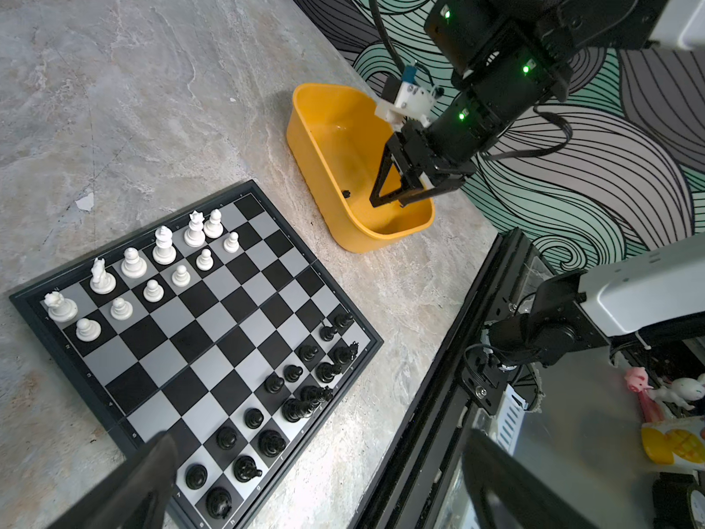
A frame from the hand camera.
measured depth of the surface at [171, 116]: 363 mm
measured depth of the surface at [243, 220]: 332 mm
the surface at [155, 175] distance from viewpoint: 321 mm
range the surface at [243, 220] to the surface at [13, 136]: 234 mm
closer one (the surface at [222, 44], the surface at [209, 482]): the surface at [209, 482]
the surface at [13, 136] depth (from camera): 260 mm
